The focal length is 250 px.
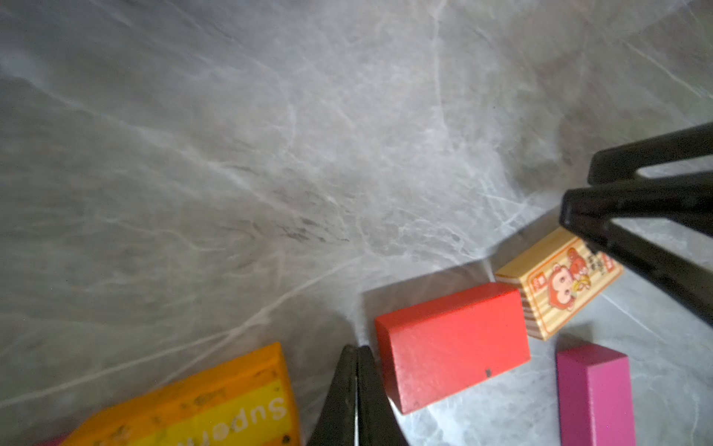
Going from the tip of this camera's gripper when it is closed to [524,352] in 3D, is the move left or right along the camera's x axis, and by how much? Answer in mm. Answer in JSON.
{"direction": "right", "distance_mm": 70}

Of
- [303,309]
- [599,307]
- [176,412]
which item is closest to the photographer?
[176,412]

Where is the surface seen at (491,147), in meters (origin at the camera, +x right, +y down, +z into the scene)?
(0.068, -0.033, 0.123)

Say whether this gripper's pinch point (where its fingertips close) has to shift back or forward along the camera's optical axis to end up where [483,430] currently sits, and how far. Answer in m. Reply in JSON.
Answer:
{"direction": "forward", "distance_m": 0.018}

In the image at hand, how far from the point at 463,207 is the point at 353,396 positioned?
8.7 cm

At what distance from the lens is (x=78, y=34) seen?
8.1 centimetres

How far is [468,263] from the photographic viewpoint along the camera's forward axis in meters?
0.12

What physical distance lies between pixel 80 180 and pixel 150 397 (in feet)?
0.22

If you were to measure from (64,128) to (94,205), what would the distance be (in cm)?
2.4

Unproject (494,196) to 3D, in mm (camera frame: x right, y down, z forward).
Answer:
(68, -11, 122)

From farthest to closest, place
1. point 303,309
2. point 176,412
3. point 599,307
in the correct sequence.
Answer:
point 599,307 → point 303,309 → point 176,412

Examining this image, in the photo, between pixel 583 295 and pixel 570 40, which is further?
pixel 570 40

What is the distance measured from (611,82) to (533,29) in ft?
0.20

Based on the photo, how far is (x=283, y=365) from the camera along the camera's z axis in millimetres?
85

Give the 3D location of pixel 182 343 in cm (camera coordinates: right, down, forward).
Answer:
(-5.8, 3.9, 8.4)

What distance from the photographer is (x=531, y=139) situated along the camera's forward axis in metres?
0.13

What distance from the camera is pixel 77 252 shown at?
7.8 centimetres

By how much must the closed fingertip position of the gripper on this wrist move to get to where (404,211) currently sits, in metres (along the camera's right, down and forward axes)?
(0.022, -0.054, 0.013)

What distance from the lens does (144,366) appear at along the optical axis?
81 millimetres

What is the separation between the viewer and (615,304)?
139 millimetres

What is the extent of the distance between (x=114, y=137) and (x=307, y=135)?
0.06m

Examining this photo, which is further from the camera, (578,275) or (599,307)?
(599,307)

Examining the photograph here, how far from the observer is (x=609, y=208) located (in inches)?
3.41

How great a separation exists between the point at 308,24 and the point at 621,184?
12.7cm

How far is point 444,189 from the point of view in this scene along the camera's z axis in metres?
0.12

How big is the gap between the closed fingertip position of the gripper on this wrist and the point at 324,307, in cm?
2.2
